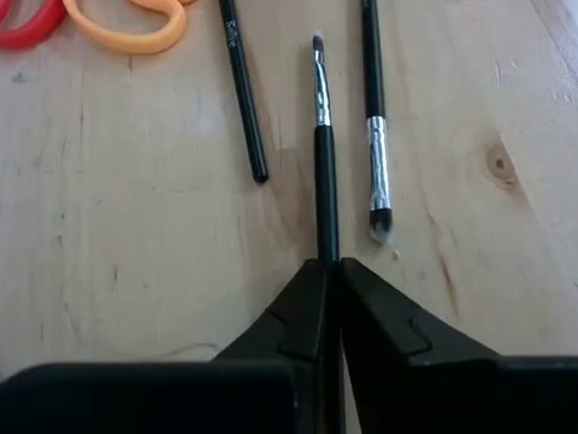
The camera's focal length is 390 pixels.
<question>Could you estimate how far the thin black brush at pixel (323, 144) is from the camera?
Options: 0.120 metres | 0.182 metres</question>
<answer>0.120 metres</answer>
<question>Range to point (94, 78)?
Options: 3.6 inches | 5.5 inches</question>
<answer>5.5 inches</answer>
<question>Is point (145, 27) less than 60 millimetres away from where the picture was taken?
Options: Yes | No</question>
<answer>No</answer>
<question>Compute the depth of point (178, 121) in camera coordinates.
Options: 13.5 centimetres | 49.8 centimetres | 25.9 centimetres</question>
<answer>13.5 centimetres</answer>
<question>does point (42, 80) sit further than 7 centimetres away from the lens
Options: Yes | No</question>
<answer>Yes</answer>
